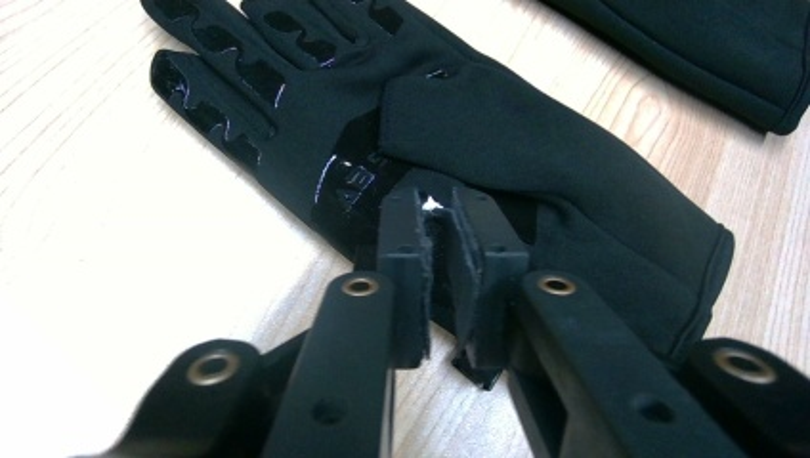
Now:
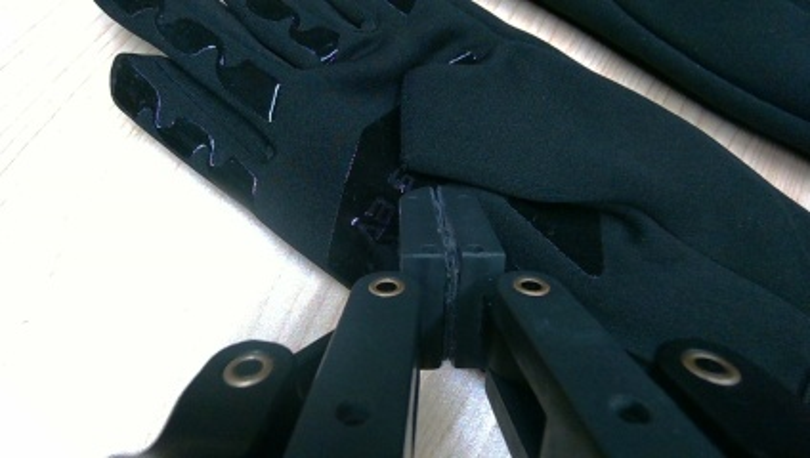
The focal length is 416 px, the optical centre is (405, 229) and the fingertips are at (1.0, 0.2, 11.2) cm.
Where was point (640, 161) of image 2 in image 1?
[569, 162]
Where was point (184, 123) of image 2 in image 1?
[206, 106]
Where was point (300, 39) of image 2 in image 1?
[305, 48]
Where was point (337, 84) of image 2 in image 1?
[331, 84]
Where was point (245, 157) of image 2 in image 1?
[252, 134]
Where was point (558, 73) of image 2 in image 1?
[511, 91]
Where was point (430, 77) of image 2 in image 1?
[407, 86]
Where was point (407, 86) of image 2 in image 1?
[388, 91]
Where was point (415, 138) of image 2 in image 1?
[391, 130]
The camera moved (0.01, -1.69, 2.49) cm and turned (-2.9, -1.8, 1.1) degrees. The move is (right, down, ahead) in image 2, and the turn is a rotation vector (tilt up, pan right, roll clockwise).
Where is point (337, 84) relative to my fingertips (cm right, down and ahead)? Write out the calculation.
In image 1: (331, 84)
Lens distortion: small
Corrected for the turn = (331, 84) rotated by (2.9, 1.8, -1.1) degrees = (340, 62)
Shift in y = 62 - 84 = -22 px
Pixels from centre = 62 - 229 = -167 px
Depth = (focal length * move down - pixels from centre * move ahead) / shift = (416 * (-1.69) - (-167) * 2.49) / (-22) = (-703.04 - (-415.83)) / (-22) = -287.21 / (-22) = 13.1 cm
Right of the camera = (x - centre x) * depth / focal length = (337 - 405) * 13.1 / 416 = -2.1 cm
Down from the camera = (y - centre y) * depth / focal length = (84 - 229) * 13.1 / 416 = -4.6 cm
Offset = (right, down, depth) - fingertips = (-2.1, -4.6, 13.1) - (1.0, 0.2, 11.2) = (-3.1, -4.8, 1.9) cm
Between the fingers? no
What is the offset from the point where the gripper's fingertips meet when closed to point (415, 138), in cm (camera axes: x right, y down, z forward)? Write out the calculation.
In image 1: (391, 130)
Lens distortion: small
Corrected for the turn = (391, 130) rotated by (2.9, 1.8, -1.1) degrees = (402, 108)
Shift in y = 108 - 138 = -30 px
Pixels from centre = 108 - 229 = -121 px
Depth = (focal length * move down - pixels from centre * move ahead) / shift = (416 * (-1.69) - (-121) * 2.49) / (-30) = (-703.04 - (-301.29)) / (-30) = -401.75 / (-30) = 13.4 cm
Right of the camera = (x - centre x) * depth / focal length = (415 - 405) * 13.4 / 416 = 0.3 cm
Down from the camera = (y - centre y) * depth / focal length = (138 - 229) * 13.4 / 416 = -2.9 cm
Offset = (right, down, depth) - fingertips = (0.3, -2.9, 13.4) - (1.0, 0.2, 11.2) = (-0.7, -3.1, 2.2) cm
Between the fingers? no
